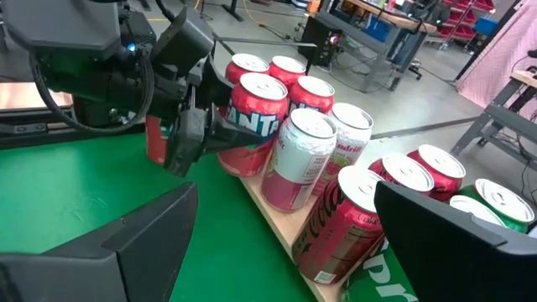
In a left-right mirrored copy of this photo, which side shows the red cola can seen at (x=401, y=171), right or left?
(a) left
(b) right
a
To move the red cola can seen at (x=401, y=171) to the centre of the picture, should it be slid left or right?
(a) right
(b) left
b
